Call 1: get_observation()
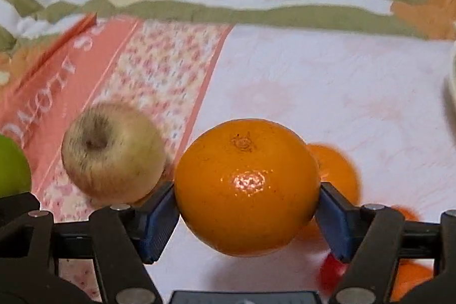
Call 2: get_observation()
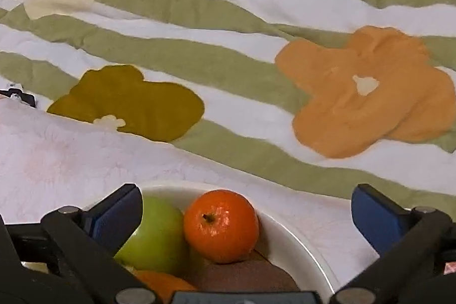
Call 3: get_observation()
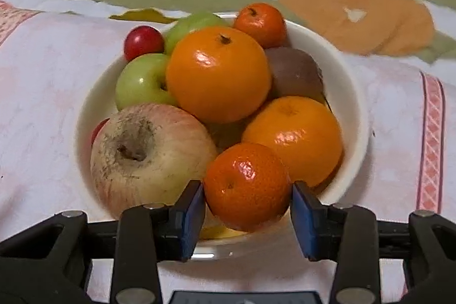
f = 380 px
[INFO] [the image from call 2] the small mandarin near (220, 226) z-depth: 6.9 inches.
